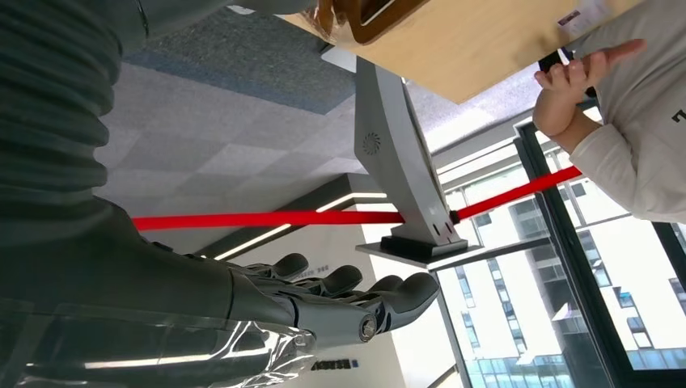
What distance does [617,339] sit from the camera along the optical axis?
300.6cm

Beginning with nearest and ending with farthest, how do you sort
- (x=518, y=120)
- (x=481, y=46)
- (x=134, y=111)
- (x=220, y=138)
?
(x=481, y=46)
(x=134, y=111)
(x=220, y=138)
(x=518, y=120)

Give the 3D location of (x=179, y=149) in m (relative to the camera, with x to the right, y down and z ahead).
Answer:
(-1.023, -0.306, 2.181)

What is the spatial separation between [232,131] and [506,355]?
366.9 cm

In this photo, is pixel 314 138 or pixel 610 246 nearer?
pixel 314 138

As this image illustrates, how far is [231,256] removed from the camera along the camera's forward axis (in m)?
4.439

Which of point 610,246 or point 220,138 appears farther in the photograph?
point 610,246

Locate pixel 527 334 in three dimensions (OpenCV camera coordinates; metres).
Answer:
(1.981, 1.454, 3.696)

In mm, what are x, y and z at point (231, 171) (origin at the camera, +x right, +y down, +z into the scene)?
(-864, -209, 2712)

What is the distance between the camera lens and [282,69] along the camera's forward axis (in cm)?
170.1

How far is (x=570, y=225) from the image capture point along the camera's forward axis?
11.025 ft

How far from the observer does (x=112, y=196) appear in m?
2.529

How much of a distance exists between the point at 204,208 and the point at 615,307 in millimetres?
3958

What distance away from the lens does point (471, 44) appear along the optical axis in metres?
0.507

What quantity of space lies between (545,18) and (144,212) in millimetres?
3262

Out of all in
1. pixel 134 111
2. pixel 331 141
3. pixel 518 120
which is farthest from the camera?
pixel 518 120

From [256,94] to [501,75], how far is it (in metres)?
1.470

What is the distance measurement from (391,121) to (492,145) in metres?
2.544

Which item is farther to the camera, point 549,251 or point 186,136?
point 549,251

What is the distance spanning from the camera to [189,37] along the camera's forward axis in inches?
53.40

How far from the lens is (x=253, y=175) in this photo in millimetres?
2905

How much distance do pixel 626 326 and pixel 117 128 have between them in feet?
13.850

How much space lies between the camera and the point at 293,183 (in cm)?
338.9
